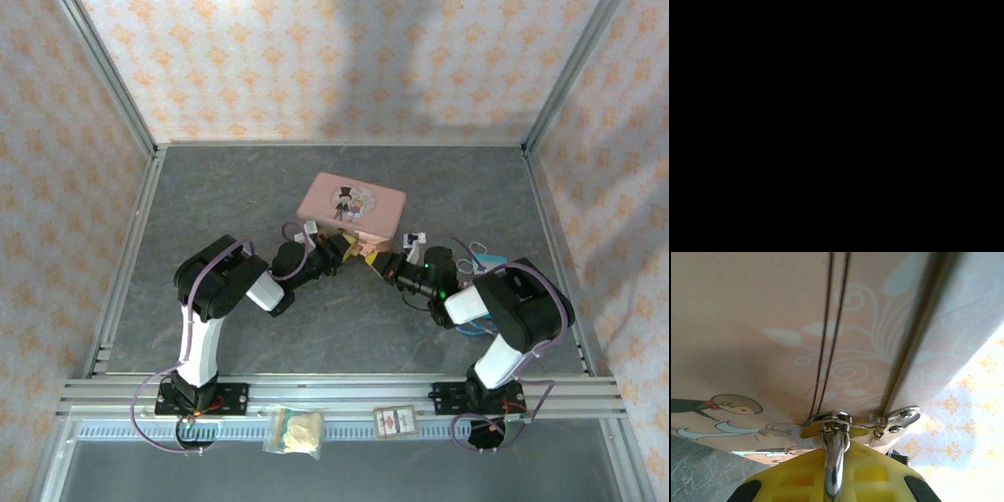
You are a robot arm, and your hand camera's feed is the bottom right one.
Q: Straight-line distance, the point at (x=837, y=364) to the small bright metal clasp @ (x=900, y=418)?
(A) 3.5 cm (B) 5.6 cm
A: A
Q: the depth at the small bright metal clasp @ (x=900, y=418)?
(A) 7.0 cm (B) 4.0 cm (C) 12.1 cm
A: A
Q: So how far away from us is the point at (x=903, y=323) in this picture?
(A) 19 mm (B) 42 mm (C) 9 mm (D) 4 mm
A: B
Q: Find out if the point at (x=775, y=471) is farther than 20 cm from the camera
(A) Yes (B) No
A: B
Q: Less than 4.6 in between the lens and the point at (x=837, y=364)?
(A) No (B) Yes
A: B
